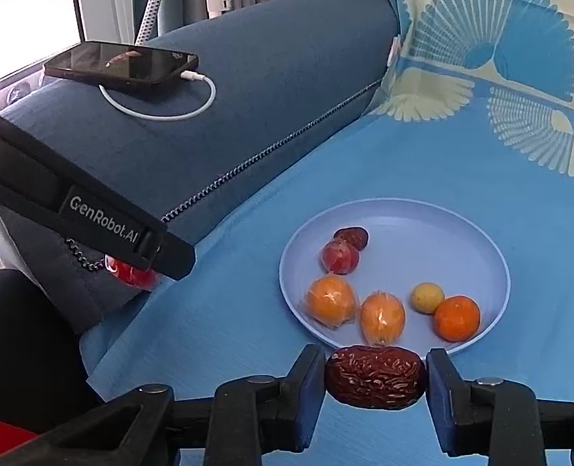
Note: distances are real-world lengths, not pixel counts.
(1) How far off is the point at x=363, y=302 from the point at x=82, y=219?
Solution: 303 millimetres
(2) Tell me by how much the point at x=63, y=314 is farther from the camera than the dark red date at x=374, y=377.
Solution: 253 millimetres
